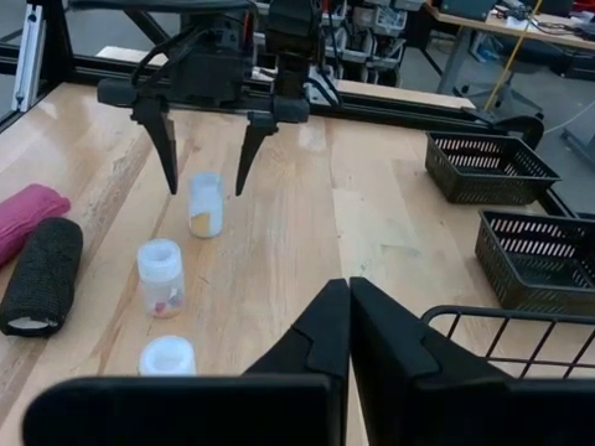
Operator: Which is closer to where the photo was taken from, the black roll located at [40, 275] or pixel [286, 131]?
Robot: The black roll located at [40, 275]
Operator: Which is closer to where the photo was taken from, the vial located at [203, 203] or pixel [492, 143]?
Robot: The vial located at [203, 203]
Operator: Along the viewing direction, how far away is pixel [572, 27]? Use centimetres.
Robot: Approximately 214.6 cm
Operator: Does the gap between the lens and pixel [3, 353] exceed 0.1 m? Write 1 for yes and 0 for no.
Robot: 1
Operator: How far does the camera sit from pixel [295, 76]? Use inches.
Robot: Approximately 25.2 in
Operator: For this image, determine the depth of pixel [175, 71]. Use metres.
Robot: Approximately 0.310 m
